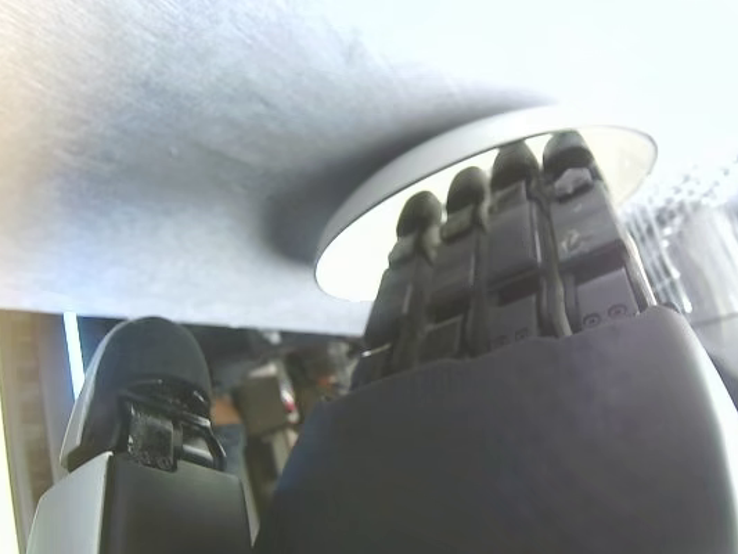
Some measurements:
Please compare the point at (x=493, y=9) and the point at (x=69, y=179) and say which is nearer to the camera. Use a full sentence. Of the point at (x=493, y=9) and the point at (x=69, y=179), the camera is closer to the point at (x=493, y=9).
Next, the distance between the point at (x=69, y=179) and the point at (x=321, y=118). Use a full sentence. The point at (x=321, y=118) lies at a distance from the point at (x=69, y=179) of about 3.5 in.
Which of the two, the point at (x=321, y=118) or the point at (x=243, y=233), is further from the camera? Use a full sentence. Of the point at (x=321, y=118) and the point at (x=243, y=233), the camera is farther from the point at (x=243, y=233).
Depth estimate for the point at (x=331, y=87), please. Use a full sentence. The z-distance from the camera to the point at (x=331, y=87) is 6.3 in.
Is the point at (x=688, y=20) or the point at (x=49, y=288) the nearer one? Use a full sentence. The point at (x=688, y=20) and the point at (x=49, y=288) differ in depth, and the closer of them is the point at (x=688, y=20).
